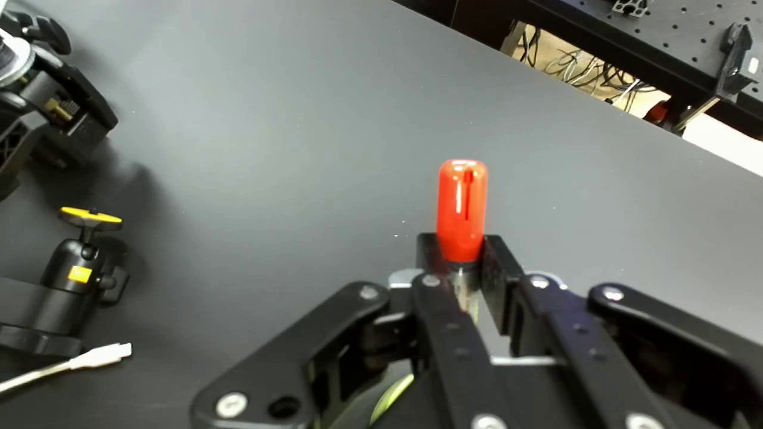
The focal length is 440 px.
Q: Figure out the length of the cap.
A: 38 mm
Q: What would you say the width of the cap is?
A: 17 mm
